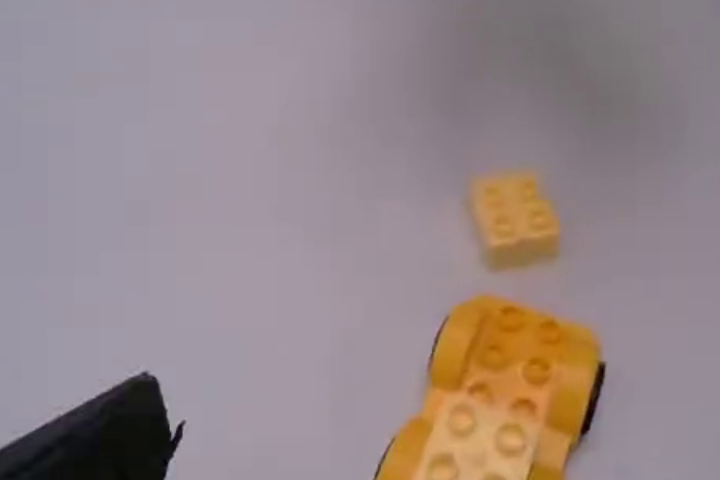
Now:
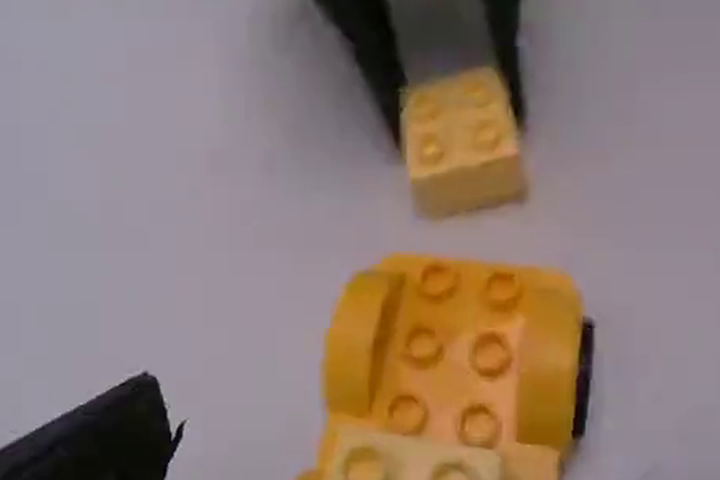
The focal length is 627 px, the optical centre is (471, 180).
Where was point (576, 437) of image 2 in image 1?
[583, 434]
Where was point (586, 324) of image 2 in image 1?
[601, 364]
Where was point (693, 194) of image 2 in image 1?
[687, 295]
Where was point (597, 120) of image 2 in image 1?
[630, 229]
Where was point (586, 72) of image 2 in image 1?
[628, 191]
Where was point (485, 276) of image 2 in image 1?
[540, 321]
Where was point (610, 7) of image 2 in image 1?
[654, 145]
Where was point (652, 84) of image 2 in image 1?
[673, 210]
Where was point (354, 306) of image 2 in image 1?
[458, 323]
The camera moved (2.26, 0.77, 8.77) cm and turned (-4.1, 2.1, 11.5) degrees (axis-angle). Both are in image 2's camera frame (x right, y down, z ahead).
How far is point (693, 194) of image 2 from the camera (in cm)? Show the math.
Same point in image 1: (687, 295)
Lens distortion: small
Corrected for the turn = (687, 295) rotated by (4.1, -2.1, -11.5) degrees = (674, 206)
Shift in x = 674 - 693 = -19 px
Pixels from centre = 674 - 471 = 203 px
Depth = (focal length * move right - pixels from centre * move ahead) / shift = (627 * 2.26 - 203 * 8.77) / (-19) = (1417.02 - 1780.31) / (-19) = -363.29 / (-19) = 19.1 cm
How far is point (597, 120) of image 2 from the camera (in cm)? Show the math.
Same point in image 1: (630, 229)
Lens distortion: small
Corrected for the turn = (630, 229) rotated by (4.1, -2.1, -11.5) degrees = (608, 154)
Shift in y = 154 - 120 = 34 px
Pixels from centre = 154 - 180 = -26 px
Depth = (focal length * move down - pixels from centre * move ahead) / shift = (627 * 0.77 - (-26) * 8.77) / 34 = (482.79 - (-228.02)) / 34 = 710.81 / 34 = 20.9 cm
